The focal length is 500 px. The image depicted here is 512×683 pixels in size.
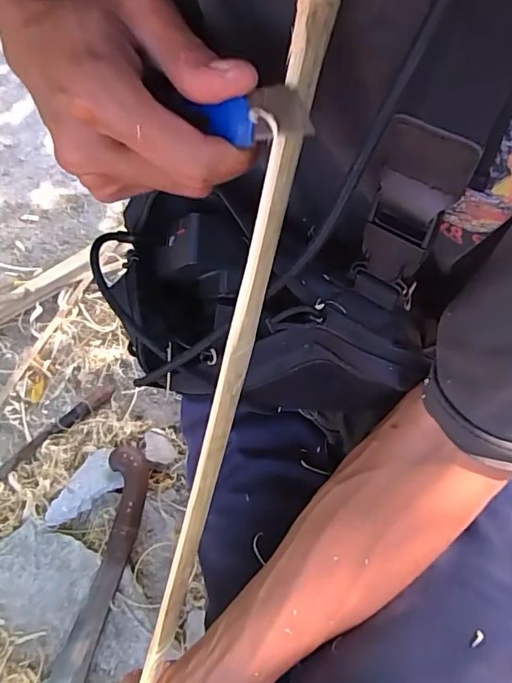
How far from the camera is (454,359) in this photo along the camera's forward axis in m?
0.234

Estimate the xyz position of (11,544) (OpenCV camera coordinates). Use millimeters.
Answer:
(-339, 283, 697)

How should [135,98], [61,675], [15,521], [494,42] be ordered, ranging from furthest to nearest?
[15,521]
[61,675]
[135,98]
[494,42]

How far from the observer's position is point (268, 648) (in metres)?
0.293

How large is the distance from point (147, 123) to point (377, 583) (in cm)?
24.8

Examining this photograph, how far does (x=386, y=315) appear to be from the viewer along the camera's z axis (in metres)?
0.275

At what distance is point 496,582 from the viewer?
276 millimetres

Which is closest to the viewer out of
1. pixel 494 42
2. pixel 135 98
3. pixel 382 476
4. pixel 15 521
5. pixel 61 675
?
pixel 494 42

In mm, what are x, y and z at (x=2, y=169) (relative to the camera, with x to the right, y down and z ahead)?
(-550, -370, 1127)

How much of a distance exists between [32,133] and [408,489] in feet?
3.919

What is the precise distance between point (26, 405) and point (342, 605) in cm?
73.0

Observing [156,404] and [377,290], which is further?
[156,404]

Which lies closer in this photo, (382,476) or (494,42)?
(494,42)

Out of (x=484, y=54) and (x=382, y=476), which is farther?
(x=382, y=476)

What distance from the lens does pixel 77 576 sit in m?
0.680

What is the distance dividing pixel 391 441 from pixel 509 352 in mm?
93

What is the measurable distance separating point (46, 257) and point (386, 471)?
91.4cm

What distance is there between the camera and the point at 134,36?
0.216m

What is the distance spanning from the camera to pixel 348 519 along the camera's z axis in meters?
0.272

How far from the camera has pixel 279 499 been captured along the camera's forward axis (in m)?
0.441

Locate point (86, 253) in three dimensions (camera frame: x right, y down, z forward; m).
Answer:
(-0.323, -0.165, 0.980)

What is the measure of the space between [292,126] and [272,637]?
10.84 inches

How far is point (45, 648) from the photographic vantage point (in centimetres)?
64.7
